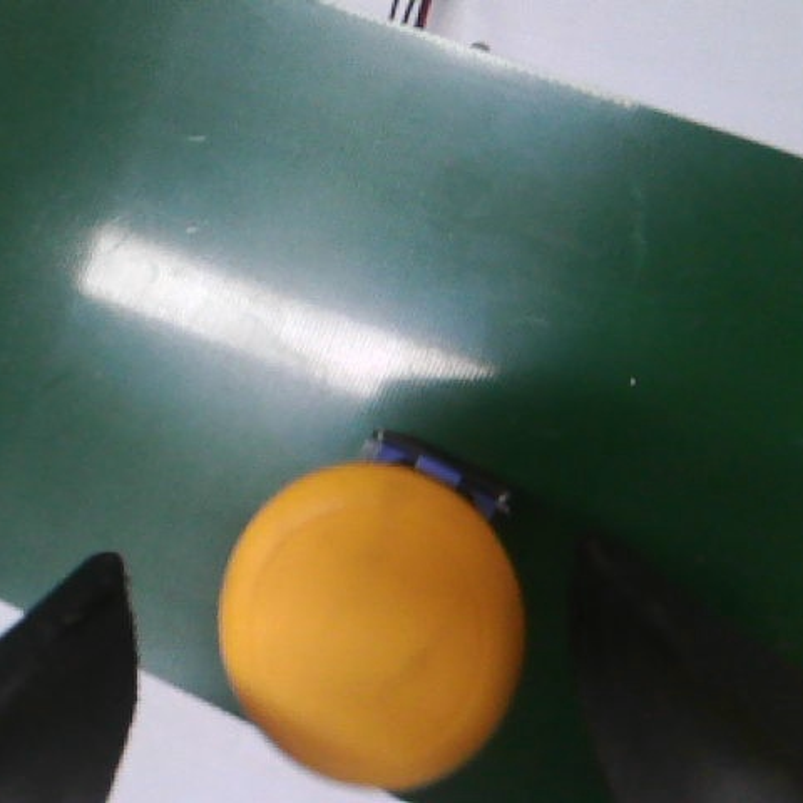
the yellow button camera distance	10.4 cm.
